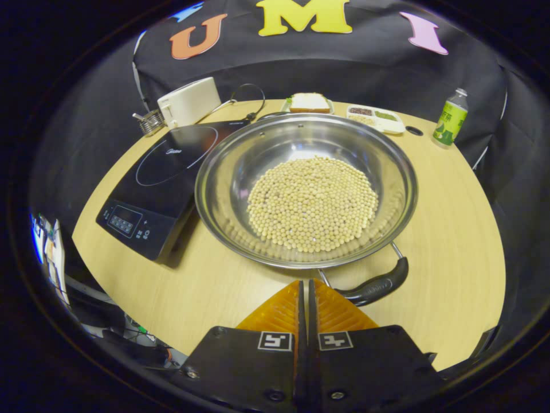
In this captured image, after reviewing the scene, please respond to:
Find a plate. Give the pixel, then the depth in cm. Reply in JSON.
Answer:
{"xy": [331, 109], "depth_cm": 45.1}

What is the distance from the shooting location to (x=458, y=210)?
0.207 m

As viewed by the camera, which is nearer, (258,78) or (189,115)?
(189,115)

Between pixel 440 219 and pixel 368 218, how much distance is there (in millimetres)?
143

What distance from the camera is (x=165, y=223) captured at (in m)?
0.216

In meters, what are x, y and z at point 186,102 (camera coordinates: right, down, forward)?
(-0.301, -0.372, 0.457)

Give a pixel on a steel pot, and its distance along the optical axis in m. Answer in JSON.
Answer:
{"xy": [222, 172], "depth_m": 0.262}

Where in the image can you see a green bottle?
(450, 117)

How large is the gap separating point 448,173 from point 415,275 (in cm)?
28.6

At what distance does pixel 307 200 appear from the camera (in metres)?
0.254

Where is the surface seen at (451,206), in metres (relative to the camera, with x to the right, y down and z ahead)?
(0.307, -0.003, 0.215)

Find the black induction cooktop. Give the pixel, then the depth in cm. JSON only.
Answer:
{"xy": [158, 172], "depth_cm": 29.7}

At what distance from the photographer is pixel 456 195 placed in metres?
0.226

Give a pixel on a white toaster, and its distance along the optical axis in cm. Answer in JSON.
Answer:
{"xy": [189, 101], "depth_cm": 46.6}

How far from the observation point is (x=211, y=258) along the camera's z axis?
0.764 feet

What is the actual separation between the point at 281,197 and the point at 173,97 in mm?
518

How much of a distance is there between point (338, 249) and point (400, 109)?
749 mm

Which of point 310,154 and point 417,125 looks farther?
point 417,125

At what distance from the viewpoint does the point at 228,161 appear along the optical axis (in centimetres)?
27.2

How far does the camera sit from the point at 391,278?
0.417ft

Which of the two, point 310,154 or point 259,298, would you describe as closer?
point 259,298

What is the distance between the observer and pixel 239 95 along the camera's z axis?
0.624 metres

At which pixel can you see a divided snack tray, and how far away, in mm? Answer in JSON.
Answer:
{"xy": [376, 117], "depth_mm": 398}
